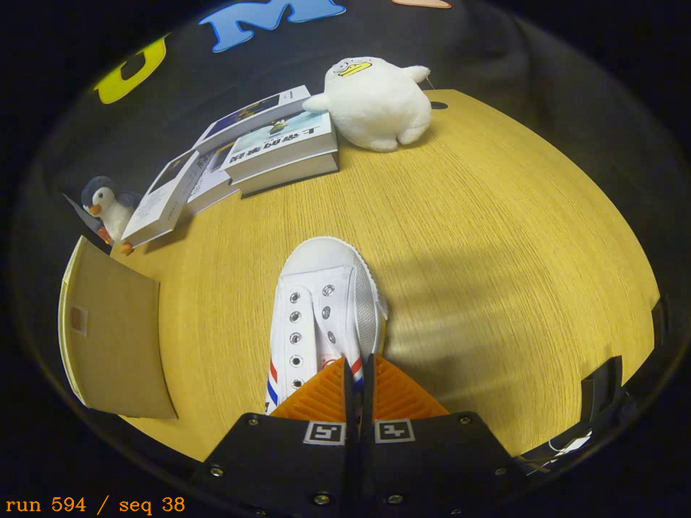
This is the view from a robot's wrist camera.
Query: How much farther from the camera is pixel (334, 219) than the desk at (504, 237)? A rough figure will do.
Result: From the camera, pixel (334, 219) is more distant than the desk at (504, 237) by 7 centimetres.
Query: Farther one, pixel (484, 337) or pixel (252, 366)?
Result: From the camera's viewpoint, the farther of pixel (484, 337) and pixel (252, 366) is pixel (252, 366).
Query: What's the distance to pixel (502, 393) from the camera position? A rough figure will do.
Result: Pixel (502, 393) sits 14 centimetres from the camera.
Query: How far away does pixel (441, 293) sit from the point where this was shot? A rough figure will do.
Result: The distance between the camera and pixel (441, 293) comes out to 20 centimetres.
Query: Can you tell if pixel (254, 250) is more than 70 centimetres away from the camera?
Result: no
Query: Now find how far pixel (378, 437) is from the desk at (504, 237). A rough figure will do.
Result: Pixel (378, 437) lies at a distance from the desk at (504, 237) of about 23 centimetres.
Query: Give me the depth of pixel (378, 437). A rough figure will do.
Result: The estimated depth of pixel (378, 437) from the camera is 6 centimetres.
